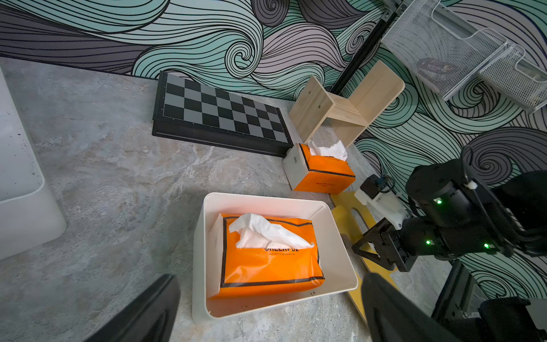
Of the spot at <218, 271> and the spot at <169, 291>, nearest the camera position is the spot at <169, 291>.
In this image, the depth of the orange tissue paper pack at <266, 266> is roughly 25 cm.
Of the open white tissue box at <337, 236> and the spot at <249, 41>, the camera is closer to the open white tissue box at <337, 236>.
